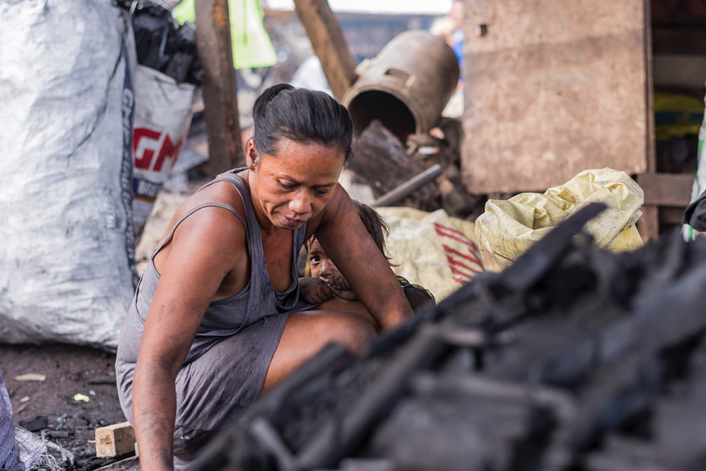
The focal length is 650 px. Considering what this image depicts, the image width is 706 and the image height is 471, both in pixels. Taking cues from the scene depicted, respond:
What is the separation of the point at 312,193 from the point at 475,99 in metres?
2.64

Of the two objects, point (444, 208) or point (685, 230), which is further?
point (444, 208)

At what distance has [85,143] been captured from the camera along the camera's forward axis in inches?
124

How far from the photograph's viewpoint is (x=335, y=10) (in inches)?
527

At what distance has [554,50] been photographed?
12.9ft

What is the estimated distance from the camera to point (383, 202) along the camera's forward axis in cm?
410

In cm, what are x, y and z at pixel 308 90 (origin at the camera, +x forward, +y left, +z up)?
(185, 13, 41)

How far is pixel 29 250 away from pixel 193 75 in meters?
1.45

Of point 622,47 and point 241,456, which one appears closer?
point 241,456

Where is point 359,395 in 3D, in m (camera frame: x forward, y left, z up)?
(0.95, -0.01, -0.23)

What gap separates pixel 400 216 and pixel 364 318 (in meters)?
1.67

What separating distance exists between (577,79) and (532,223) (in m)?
1.90

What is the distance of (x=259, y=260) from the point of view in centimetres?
192

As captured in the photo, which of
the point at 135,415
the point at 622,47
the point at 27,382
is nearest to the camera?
the point at 135,415

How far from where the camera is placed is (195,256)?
5.41 feet

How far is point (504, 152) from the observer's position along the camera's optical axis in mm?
4101

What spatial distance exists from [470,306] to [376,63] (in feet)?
13.8

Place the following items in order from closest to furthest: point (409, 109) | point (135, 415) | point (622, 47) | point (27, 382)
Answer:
point (135, 415)
point (27, 382)
point (622, 47)
point (409, 109)

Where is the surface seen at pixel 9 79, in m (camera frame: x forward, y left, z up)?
(3.08, 1.60, 0.73)

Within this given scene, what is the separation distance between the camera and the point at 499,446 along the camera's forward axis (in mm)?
753

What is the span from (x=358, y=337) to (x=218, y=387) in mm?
446

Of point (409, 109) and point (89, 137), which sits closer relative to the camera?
point (89, 137)

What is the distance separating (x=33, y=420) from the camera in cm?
267
